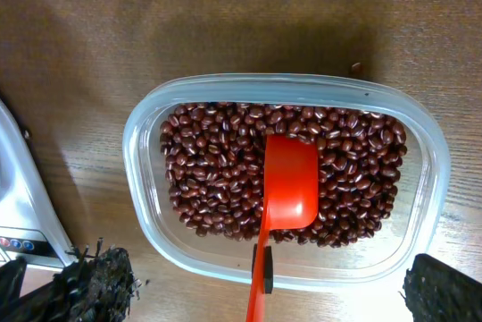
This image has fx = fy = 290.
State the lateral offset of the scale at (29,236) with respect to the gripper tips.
0.232 meters left
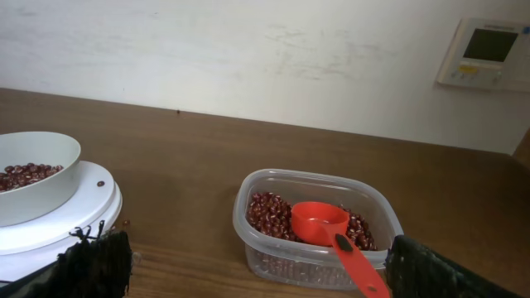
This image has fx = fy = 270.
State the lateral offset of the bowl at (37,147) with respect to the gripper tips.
0.265 meters left
